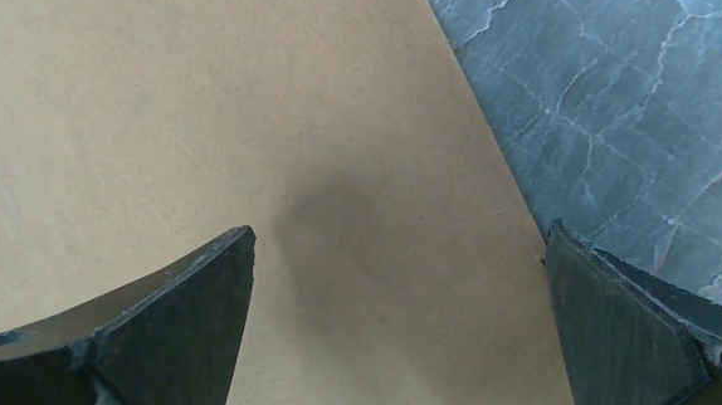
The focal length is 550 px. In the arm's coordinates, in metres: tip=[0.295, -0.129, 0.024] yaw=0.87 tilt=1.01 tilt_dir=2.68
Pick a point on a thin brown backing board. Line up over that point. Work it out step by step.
Thin brown backing board: at (167, 74)
Going straight down, the gripper lands at: (417, 236)
Gap right in the picture ≈ -0.097 m
Gap up in the picture ≈ 0.057 m
Picture right, in the arm's axes = (cos(yaw), sin(yaw)) = (cos(0.87), sin(0.87)) = (0.645, 0.764)
Picture up, in the arm's axes = (-sin(yaw), cos(yaw)) = (-0.764, 0.645)
Move = gap right × picture right + gap up × picture up = -0.097 × (0.645, 0.764) + 0.057 × (-0.764, 0.645) = (-0.106, -0.037) m
Target = tip + move = (0.295, -0.129) + (-0.106, -0.037) = (0.189, -0.166) m
Length of the move = √((-0.106)² + (-0.037)²) = 0.112 m
Lined up already (within 0.02 m)? 0.112 ≥ 0.02, so no
